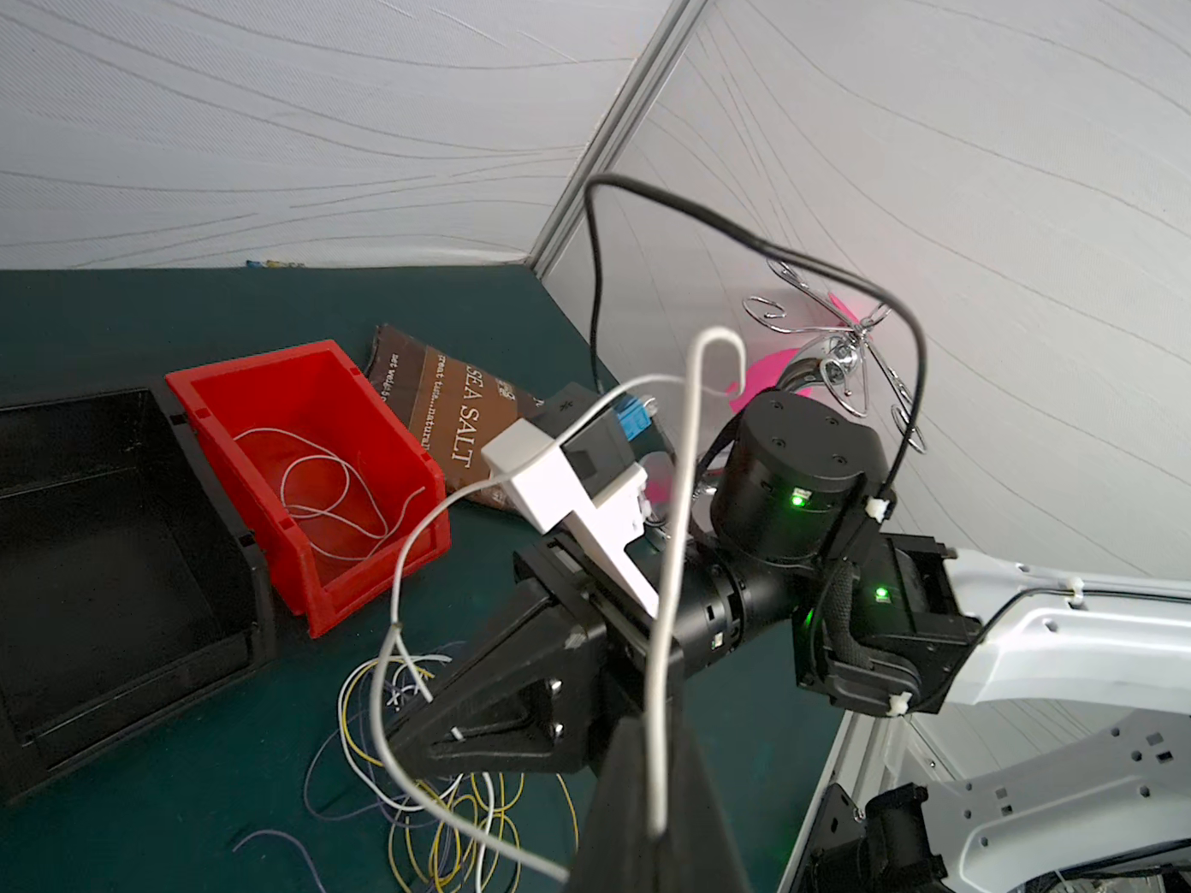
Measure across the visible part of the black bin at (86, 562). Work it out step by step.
True size ~ 17.8 cm
Edge pixels: (22, 403), (150, 725)
Apparent size = sqrt((150 - 22)**2 + (725 - 403)**2) = 347 px
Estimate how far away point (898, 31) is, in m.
0.61
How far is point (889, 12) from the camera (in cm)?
61.2
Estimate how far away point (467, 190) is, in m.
0.72
